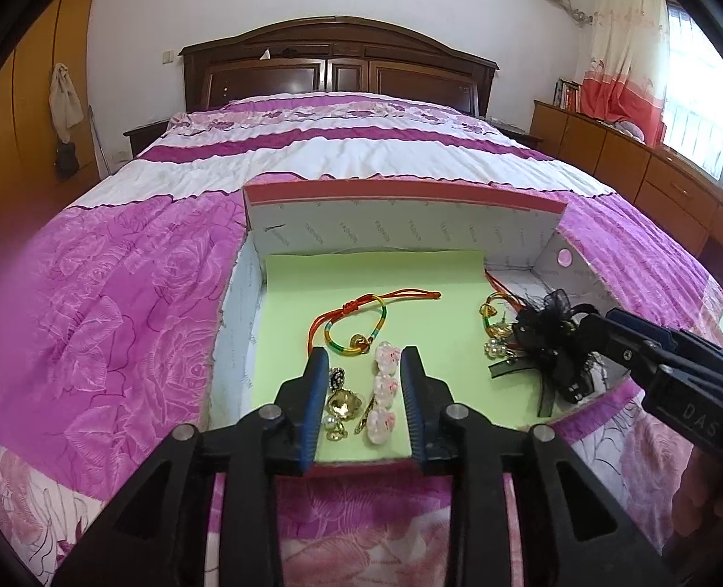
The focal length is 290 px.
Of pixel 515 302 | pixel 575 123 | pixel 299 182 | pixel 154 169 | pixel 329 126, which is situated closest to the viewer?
pixel 299 182

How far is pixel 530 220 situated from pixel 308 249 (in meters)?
0.192

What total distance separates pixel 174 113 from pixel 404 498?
84.74 inches

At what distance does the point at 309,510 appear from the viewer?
0.366ft

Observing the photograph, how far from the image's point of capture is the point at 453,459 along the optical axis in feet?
0.213

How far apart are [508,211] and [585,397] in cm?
15.7

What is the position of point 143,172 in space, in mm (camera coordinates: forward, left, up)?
(467, 483, 263)

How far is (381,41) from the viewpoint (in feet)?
4.147

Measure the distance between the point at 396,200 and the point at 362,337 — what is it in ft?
0.327

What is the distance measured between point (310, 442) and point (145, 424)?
125 millimetres

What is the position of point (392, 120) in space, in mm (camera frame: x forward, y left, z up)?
(894, -111, 611)

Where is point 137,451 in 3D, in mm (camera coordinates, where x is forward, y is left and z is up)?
(107, 125, -89)

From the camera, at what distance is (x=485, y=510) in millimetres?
43

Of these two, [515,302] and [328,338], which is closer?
[328,338]

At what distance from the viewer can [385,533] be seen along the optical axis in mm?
105

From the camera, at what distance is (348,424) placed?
0.149m

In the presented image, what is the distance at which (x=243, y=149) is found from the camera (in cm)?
59.5

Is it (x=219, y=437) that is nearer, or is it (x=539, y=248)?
(x=219, y=437)

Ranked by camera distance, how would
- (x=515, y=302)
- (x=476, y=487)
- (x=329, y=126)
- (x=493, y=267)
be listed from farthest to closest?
(x=329, y=126) > (x=493, y=267) > (x=515, y=302) > (x=476, y=487)

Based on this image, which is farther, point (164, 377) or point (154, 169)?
point (154, 169)

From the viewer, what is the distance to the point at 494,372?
176mm

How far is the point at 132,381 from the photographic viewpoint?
5.90 inches

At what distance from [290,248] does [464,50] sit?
2093mm
